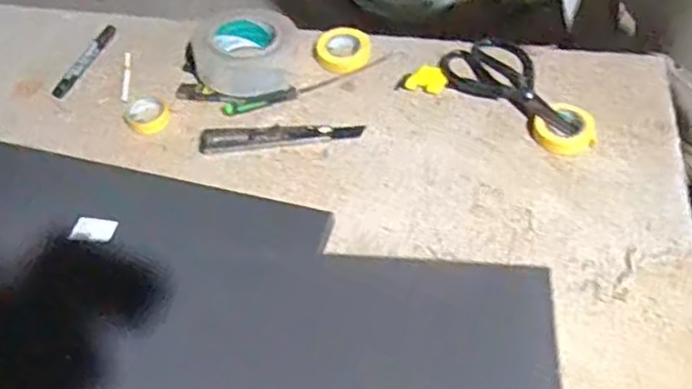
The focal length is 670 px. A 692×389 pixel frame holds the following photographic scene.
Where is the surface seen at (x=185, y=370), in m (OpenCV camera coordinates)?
(-0.144, 0.157, 0.596)

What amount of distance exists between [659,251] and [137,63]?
2.087ft

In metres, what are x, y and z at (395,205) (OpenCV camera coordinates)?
(0.052, 0.012, 0.698)

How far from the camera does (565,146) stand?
72.6 centimetres

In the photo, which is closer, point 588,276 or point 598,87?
point 588,276

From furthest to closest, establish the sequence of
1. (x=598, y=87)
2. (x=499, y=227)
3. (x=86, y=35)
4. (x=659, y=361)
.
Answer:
(x=86, y=35)
(x=598, y=87)
(x=499, y=227)
(x=659, y=361)

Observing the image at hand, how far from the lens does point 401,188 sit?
2.339ft

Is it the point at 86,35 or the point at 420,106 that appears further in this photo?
the point at 86,35

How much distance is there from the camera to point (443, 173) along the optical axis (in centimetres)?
72.2

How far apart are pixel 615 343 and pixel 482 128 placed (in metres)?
0.274

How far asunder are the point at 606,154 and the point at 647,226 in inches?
3.74

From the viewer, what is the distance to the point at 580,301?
0.620m

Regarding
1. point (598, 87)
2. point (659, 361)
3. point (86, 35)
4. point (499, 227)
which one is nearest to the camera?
point (659, 361)

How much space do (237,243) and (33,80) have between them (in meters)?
0.443

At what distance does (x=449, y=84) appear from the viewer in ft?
2.589

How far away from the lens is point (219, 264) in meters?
0.622

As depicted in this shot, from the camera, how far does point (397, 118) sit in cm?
77.0

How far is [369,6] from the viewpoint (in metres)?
2.281

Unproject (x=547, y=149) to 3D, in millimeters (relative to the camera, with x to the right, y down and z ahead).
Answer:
(220, -49, 729)

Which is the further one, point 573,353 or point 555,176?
point 555,176

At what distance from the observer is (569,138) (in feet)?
2.389

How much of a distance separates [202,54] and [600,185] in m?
0.484

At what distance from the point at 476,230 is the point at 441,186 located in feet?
0.215
